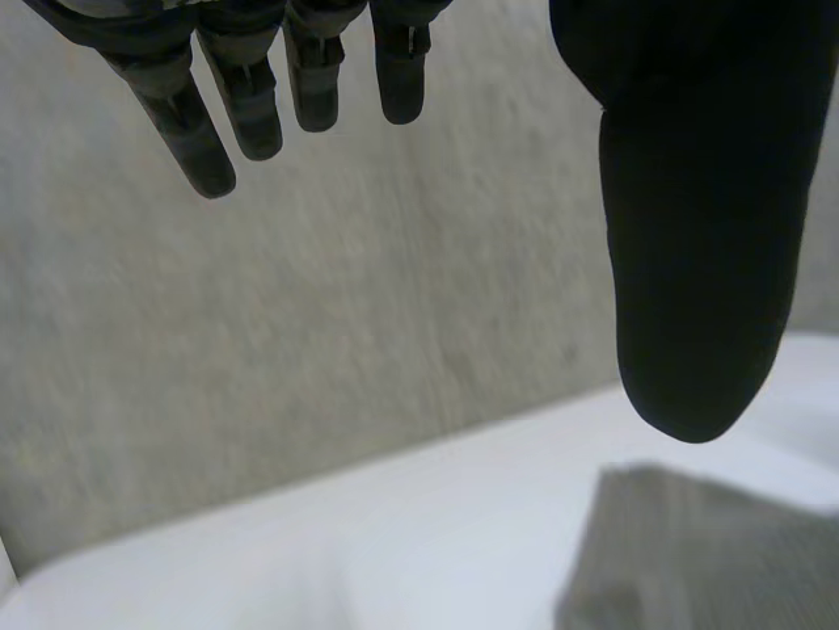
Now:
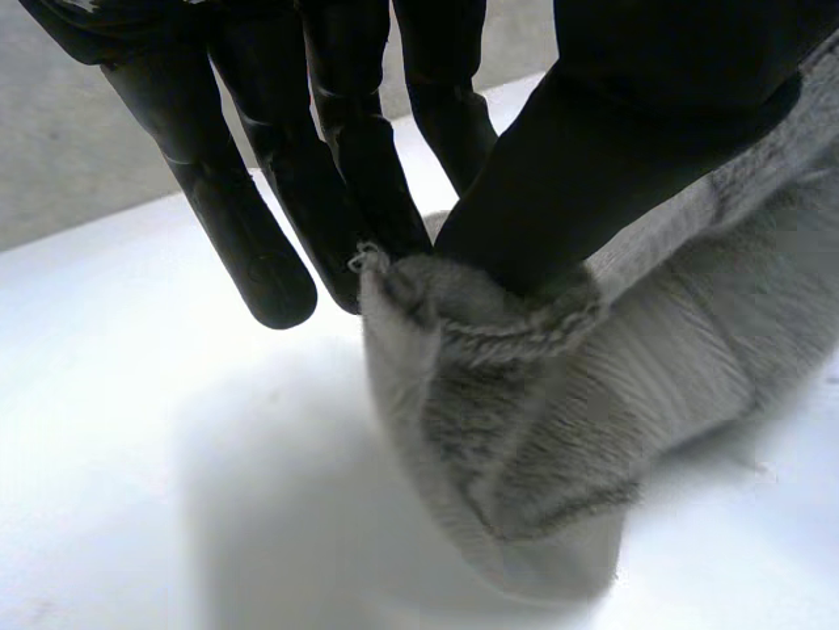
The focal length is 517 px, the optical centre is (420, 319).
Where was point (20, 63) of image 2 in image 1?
[283, 359]
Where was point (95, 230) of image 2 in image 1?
[306, 497]
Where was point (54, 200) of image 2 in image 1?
[279, 463]
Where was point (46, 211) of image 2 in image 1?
[270, 472]
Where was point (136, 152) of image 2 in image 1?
[351, 425]
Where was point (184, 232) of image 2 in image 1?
[386, 524]
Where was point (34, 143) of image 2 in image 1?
[277, 418]
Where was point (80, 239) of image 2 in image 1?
[294, 507]
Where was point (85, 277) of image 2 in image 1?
[299, 566]
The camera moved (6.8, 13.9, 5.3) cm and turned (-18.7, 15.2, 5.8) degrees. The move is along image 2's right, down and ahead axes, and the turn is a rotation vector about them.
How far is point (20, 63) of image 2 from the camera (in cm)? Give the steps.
Same point in image 1: (283, 359)
Lens distortion: small
With the camera's turn undone = (283, 359) rotated by (18.7, -15.2, -5.8) degrees = (111, 205)
Disparity in y = 205 − 63 = 142 px
Pixels from centre = 205 − 319 = -114 px
Depth = (focal length × move down − pixels from centre × move ahead) ÷ disparity = (517 × 13.9 − (-114) × 5.3) ÷ 142 = (7186.3 − (-604.2)) ÷ 142 = 7790.5 ÷ 142 = 54.9 cm
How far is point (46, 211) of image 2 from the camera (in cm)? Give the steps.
Same point in image 1: (270, 472)
Lens distortion: small
With the camera's turn undone = (270, 472) rotated by (18.7, -15.2, -5.8) degrees = (126, 328)
Disparity in y = 328 − 211 = 117 px
Pixels from centre = 328 − 319 = 9 px
Depth = (focal length × move down − pixels from centre × move ahead) ÷ disparity = (517 × 13.9 − 9 × 5.3) ÷ 117 = (7186.3 − 47.7) ÷ 117 = 7138.6 ÷ 117 = 61.0 cm
